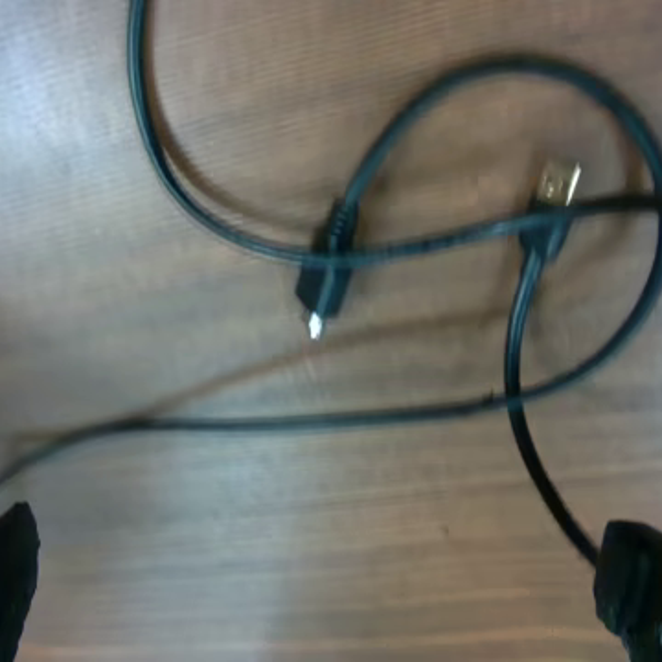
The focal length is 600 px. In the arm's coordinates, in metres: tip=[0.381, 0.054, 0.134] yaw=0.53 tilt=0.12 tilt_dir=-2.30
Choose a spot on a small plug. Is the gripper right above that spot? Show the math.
Small plug: at (320, 291)
Going straight down, the gripper lands at: (372, 252)
Offset right in the picture ≈ -0.019 m
Offset up in the picture ≈ -0.014 m
Picture right, in the arm's axes = (cos(yaw), sin(yaw)) = (cos(0.53), sin(0.53)) = (0.863, 0.506)
Picture up, in the arm's axes = (-sin(yaw), cos(yaw)) = (-0.506, 0.863)
Move = offset right × picture right + offset up × picture up = -0.019 × (0.863, 0.506) + (-0.014) × (-0.506, 0.863) = (-0.009, -0.022) m
Goal = tip + move = (0.381, 0.054) + (-0.009, -0.022) = (0.372, 0.032) m
Distance to move = √((-0.009)² + (-0.022)²) = 0.024 m
Lined up (within 0.02 m)? 0.024 ≥ 0.02, so no
